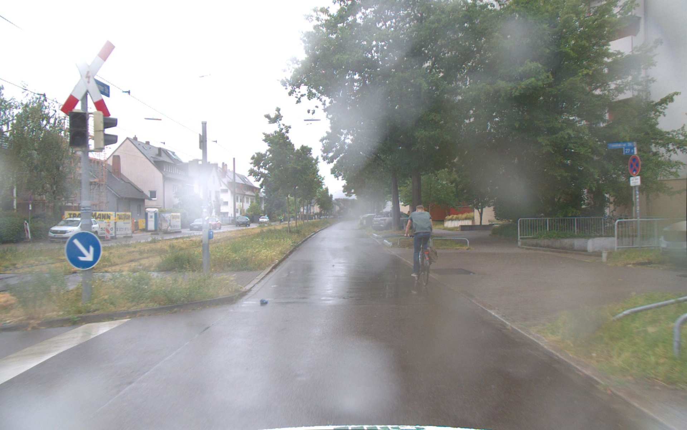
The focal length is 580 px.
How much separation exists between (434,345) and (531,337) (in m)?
4.96

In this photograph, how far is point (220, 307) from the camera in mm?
9793

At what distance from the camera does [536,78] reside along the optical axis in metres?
23.2

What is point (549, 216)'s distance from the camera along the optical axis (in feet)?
88.3

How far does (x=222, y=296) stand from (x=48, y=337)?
9.24ft

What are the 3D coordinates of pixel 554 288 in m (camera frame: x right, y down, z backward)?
(4.01, 1.44, -11.26)

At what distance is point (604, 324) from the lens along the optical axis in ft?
23.2

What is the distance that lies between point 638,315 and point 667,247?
9699mm

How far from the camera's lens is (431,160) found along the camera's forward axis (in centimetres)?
2848

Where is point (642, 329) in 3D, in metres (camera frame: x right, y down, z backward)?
(3.38, 1.29, -6.65)

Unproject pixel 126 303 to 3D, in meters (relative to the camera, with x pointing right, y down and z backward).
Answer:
(-3.47, 1.37, -9.02)

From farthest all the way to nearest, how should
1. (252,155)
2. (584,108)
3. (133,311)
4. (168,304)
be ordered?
(252,155) > (584,108) > (168,304) > (133,311)

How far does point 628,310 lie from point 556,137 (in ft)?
58.3

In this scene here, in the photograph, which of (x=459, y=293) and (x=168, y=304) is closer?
(x=168, y=304)

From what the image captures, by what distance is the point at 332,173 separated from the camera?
64135 millimetres

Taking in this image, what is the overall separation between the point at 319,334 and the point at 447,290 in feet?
16.7

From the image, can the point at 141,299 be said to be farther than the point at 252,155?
No

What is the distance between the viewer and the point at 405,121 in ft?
93.1

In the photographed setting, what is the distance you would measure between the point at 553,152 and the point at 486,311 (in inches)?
772

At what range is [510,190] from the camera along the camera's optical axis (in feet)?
100.0

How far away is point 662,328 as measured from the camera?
6599 millimetres

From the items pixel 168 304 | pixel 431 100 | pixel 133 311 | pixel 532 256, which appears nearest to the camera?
pixel 133 311

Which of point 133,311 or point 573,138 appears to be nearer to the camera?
point 133,311
